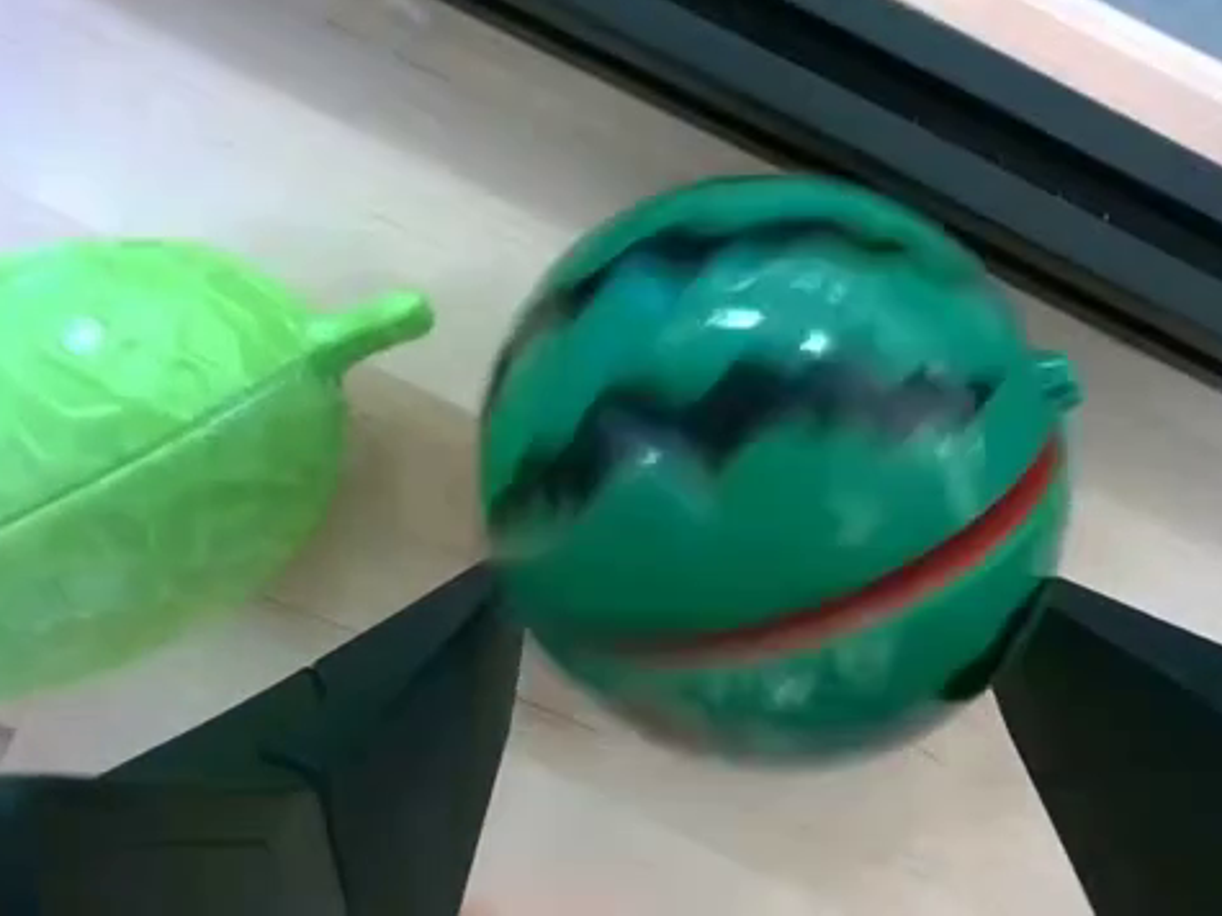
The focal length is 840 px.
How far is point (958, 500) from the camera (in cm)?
7.6
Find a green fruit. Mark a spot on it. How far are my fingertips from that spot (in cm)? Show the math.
Where the fingertips would meet: pixel (774, 593), depth ≈ 10.9 cm
Green fruit: pixel (111, 371), depth ≈ 8.5 cm
Ahead = object depth − fingertip depth = 8.5 − 10.9 = -2.4 cm
Right of the fingertips ≈ -7.0 cm
Down from the fingertips ≈ -2.7 cm
Total distance = √(ahead² + right² + down²) = √((-2.4)² + (-7.0)² + (-2.7)²) = 7.9 cm
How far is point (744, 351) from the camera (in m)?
0.073
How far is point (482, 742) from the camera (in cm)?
8.8
